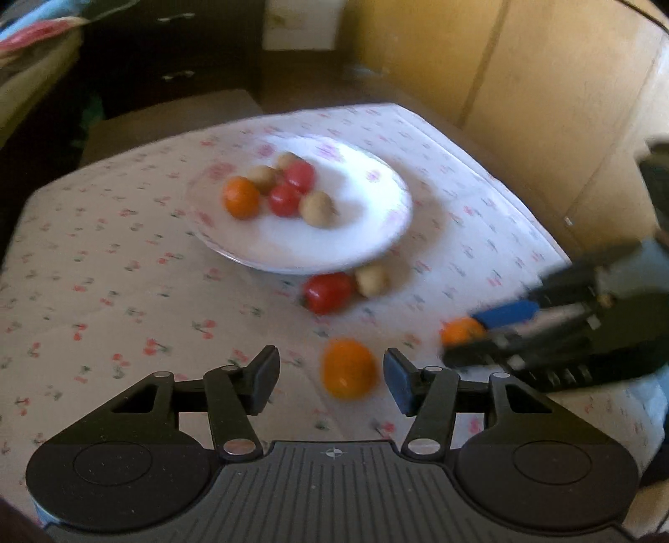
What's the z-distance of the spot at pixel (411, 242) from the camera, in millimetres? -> 268 mm or so.
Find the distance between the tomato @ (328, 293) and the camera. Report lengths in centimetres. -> 19.7 cm or so.
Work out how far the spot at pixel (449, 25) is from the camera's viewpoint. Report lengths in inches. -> It's about 25.2 in away.
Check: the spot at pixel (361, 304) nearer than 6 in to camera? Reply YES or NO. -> NO
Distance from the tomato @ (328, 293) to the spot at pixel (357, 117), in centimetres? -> 32.2 cm
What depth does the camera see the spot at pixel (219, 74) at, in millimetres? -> It's 773 mm away.
